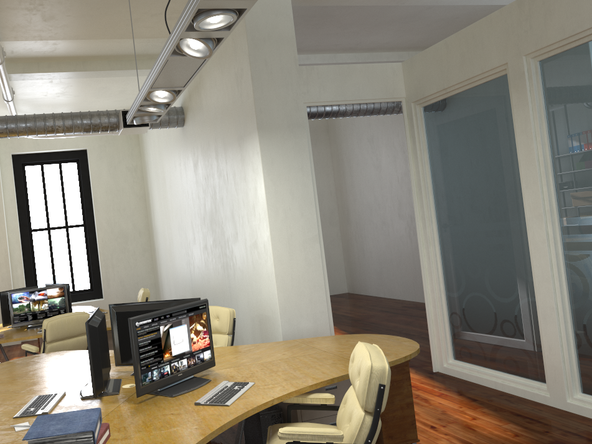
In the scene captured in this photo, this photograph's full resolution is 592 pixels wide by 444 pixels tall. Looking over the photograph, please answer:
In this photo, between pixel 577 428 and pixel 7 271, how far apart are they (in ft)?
32.1

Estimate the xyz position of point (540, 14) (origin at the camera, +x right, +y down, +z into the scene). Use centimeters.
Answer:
(190, -165, 483)

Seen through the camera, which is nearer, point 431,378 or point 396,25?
point 431,378

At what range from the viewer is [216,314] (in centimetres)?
564

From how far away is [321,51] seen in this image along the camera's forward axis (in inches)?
353

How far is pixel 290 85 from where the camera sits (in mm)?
5838

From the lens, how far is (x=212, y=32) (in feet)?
10.0

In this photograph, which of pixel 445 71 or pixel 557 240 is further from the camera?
pixel 445 71

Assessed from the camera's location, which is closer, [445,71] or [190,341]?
[190,341]

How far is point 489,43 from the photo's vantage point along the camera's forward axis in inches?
209

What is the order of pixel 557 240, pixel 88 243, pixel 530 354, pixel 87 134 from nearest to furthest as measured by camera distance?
pixel 557 240
pixel 530 354
pixel 87 134
pixel 88 243

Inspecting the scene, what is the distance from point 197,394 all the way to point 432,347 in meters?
3.55

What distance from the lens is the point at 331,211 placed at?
13825 mm

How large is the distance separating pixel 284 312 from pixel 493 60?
2.99 metres

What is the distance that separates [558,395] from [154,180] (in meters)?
7.96

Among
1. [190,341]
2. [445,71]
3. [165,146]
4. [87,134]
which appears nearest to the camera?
[190,341]

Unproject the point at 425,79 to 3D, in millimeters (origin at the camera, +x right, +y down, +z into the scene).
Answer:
(1313, -1480, 6101)

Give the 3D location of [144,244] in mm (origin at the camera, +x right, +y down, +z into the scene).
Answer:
(-3319, 497, 11846)

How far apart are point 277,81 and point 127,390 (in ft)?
11.4

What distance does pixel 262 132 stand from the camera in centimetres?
567

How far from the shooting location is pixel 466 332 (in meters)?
6.07

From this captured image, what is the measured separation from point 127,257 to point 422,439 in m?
8.56

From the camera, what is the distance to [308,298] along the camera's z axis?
5.79m
